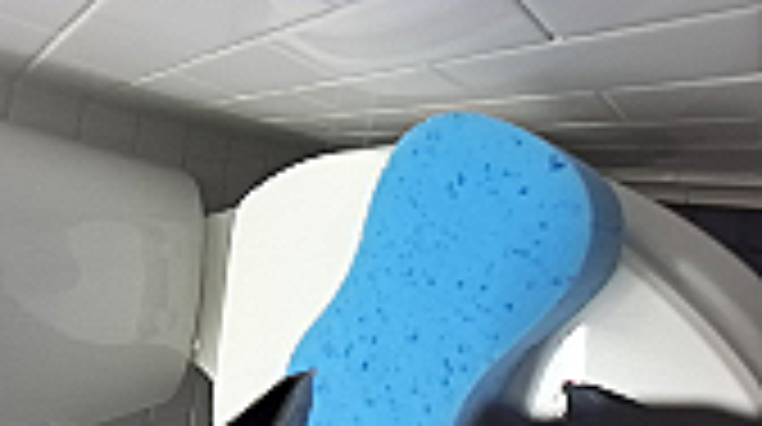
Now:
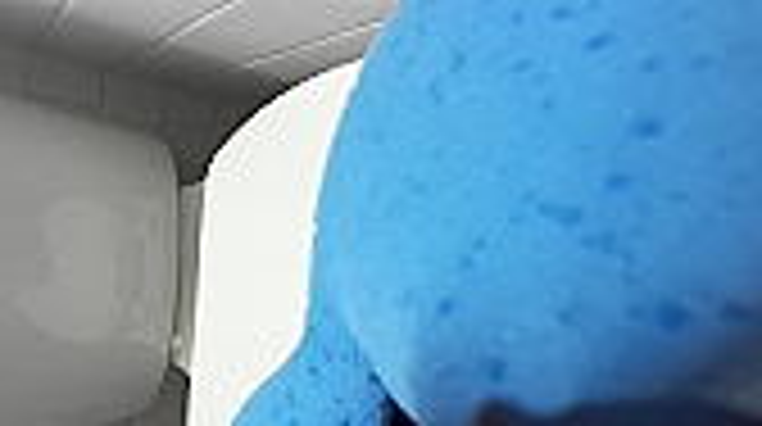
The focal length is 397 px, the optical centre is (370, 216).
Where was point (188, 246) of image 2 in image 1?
[207, 266]
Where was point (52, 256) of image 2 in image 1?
[100, 272]
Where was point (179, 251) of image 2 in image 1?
[198, 269]
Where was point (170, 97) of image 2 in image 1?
[190, 134]
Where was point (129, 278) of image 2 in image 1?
[159, 291]
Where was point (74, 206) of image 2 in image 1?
[119, 232]
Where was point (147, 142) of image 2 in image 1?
[175, 177]
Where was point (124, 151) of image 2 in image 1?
[158, 186]
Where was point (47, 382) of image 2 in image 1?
[91, 376]
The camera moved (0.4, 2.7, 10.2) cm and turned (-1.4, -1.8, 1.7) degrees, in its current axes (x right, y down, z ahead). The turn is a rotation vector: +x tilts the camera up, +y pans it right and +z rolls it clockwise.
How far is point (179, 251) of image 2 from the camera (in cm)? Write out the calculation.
Match in image 1: (198, 269)
Lens distortion: small
Without the rotation = (198, 269) rotated by (1.4, 1.8, -1.7) degrees = (215, 263)
Shift in x = 215 - 179 = 36 px
Pixels from centre = 215 - 370 = -155 px
Depth = (focal length × move right - pixels from centre × move ahead) / shift = (397 × 0.4 - (-155) × 10.2) / 36 = (158.8 - (-1581)) / 36 = 1739.8 / 36 = 48.3 cm
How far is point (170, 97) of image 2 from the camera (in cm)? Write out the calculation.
Match in image 1: (190, 134)
Lens distortion: small
Without the rotation = (190, 134) rotated by (1.4, 1.8, -1.7) degrees = (201, 130)
Shift in y = 130 - 97 = 33 px
Pixels from centre = 130 - 216 = -86 px
Depth = (focal length × move down - pixels from centre × move ahead) / shift = (397 × 2.7 - (-86) × 10.2) / 33 = (1071.9 - (-877.2)) / 33 = 1949.1 / 33 = 59.1 cm
